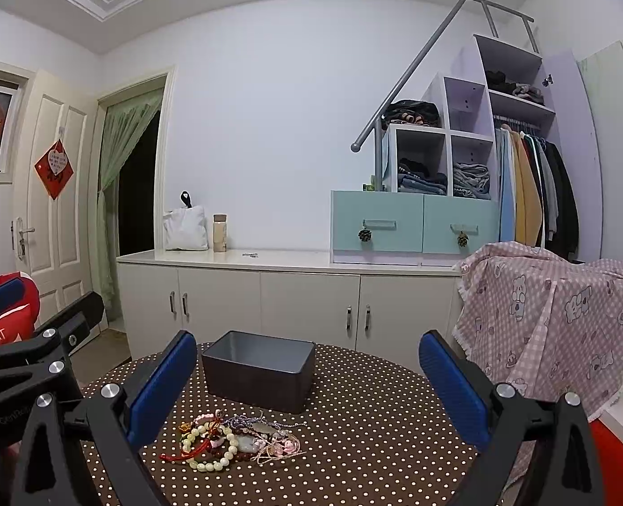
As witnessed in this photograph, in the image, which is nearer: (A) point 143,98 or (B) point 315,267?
(B) point 315,267

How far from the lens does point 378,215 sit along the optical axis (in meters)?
1.036

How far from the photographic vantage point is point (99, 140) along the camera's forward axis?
1658 millimetres

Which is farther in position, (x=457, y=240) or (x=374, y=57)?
(x=374, y=57)

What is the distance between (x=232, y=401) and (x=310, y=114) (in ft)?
4.606

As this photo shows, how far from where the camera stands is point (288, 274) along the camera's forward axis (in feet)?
3.302

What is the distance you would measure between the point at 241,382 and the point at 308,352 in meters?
0.109

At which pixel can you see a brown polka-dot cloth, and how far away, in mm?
(376,432), 273 mm

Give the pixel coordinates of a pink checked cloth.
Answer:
(555, 315)

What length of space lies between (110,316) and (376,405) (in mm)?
2500

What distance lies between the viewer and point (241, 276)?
3.374ft

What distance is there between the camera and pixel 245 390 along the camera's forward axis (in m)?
0.322

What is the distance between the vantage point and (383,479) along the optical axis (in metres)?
0.198

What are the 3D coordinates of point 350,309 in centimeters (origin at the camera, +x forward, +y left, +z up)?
(99.3, -14.1, -20.6)

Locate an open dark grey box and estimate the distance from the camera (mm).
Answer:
[259,369], 312 mm

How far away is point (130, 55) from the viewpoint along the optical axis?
144.5cm

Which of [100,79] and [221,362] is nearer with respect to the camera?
[221,362]

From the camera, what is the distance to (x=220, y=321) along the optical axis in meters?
1.060

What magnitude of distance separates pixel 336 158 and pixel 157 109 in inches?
54.97

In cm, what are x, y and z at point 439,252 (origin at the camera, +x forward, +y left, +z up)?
(102.6, -50.8, 0.4)
